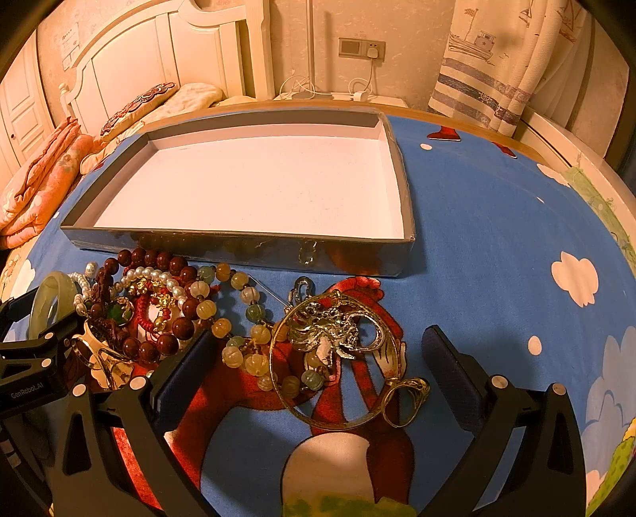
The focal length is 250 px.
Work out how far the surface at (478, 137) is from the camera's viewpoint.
25.9 centimeters
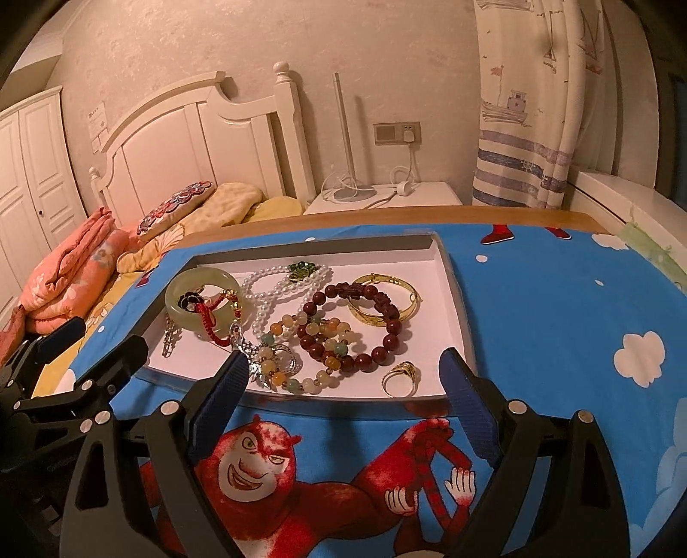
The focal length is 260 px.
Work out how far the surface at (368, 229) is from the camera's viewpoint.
32.3 centimeters
